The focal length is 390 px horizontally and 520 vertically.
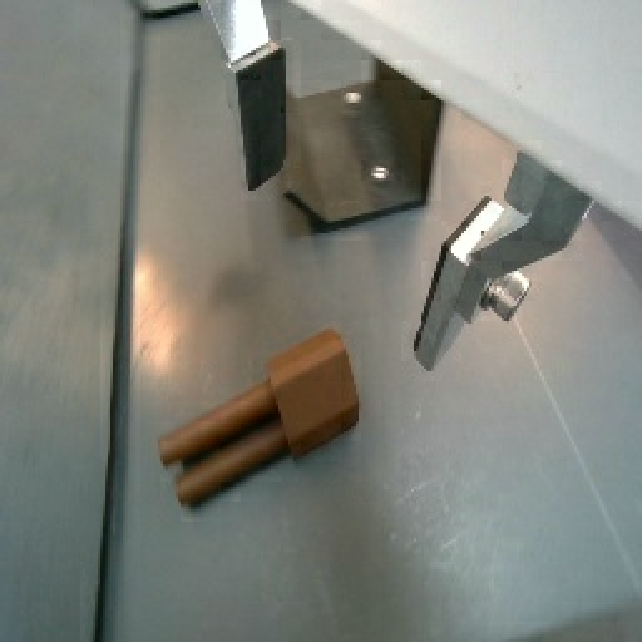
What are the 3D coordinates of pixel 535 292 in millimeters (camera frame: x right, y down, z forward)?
(145, -15, 254)

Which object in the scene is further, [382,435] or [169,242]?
[169,242]

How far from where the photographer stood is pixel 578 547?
189 mm

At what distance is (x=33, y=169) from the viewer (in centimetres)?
25.8

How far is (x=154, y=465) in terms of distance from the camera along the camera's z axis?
0.220 m

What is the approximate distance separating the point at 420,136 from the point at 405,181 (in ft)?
0.097

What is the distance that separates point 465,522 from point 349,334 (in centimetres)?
10.2

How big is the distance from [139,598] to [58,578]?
36 millimetres

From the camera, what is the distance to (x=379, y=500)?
205mm

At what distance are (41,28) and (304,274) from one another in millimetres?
271

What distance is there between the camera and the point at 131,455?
22.3cm

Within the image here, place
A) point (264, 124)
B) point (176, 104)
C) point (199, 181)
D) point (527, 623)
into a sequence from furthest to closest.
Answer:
1. point (176, 104)
2. point (199, 181)
3. point (527, 623)
4. point (264, 124)

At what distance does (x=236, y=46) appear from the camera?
12.2cm

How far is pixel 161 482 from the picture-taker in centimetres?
21.6

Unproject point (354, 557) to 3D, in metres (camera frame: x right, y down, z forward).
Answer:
(0.021, 0.087, 0.194)

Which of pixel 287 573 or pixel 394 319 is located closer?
pixel 287 573

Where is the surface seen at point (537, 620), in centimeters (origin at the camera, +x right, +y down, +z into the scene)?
(10.3, 10.2, 17.8)

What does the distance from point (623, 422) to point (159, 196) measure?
0.332m

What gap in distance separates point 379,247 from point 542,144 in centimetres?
21.6

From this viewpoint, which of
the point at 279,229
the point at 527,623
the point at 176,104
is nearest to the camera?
the point at 527,623

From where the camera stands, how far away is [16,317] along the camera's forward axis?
0.211m

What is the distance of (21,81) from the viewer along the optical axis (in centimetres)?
28.2

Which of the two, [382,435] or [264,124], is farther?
[382,435]
